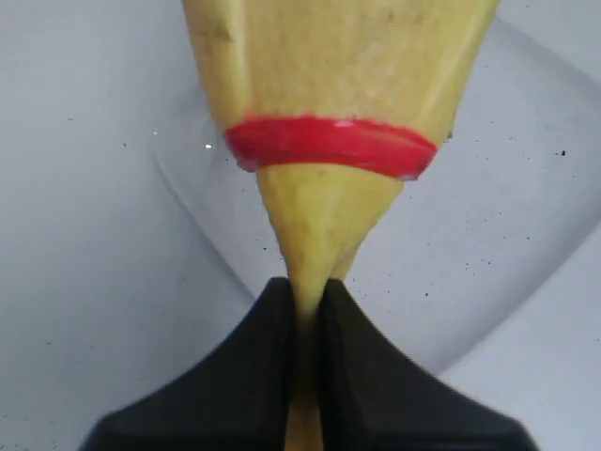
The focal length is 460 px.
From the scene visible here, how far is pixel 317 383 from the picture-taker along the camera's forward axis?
3.29 inches

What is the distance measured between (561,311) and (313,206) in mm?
210

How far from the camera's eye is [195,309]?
27.5 cm

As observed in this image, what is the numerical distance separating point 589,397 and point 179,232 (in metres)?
0.242

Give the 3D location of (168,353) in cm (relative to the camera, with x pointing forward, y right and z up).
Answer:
(26.9, -7.6, -8.4)

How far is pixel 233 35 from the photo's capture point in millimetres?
93

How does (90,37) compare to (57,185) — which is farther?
(90,37)

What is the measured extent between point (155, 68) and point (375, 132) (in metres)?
0.288

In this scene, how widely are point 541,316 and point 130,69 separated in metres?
0.314

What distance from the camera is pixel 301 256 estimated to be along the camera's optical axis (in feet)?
0.341

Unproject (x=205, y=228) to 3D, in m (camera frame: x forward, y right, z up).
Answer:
(0.291, -0.059, -0.013)

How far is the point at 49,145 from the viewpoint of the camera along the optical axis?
32.9cm

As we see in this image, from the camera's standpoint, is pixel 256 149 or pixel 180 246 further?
pixel 180 246

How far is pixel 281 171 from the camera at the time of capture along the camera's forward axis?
10.0 cm

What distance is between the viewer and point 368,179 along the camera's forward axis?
0.101 m

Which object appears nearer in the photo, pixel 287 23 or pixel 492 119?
pixel 287 23

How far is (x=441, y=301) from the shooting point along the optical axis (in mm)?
259
